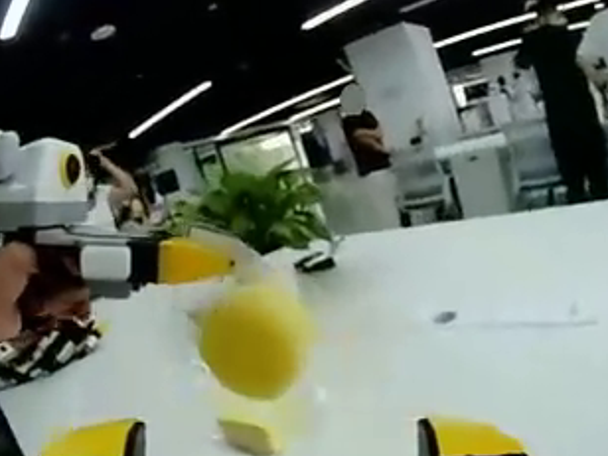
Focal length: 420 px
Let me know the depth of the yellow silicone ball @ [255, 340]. about 25.9 cm
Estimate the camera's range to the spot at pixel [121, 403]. about 65.8 cm
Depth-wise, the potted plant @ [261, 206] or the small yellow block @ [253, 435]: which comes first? the small yellow block
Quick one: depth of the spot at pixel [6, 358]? about 100.7 cm
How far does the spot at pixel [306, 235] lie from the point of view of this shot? about 94.7 cm
